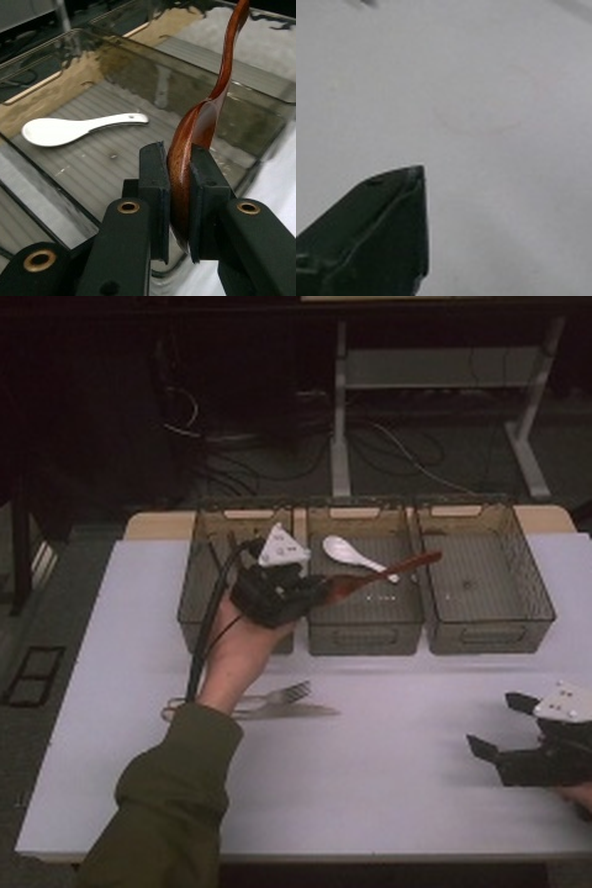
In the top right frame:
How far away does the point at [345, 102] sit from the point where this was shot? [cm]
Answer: 20.0 centimeters
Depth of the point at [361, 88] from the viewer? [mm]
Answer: 203 millimeters
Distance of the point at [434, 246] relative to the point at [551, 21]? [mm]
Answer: 113 millimeters
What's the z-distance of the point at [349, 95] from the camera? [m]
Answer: 0.202 meters
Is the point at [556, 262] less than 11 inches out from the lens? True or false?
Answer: True
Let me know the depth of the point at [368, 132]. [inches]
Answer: 7.4 inches
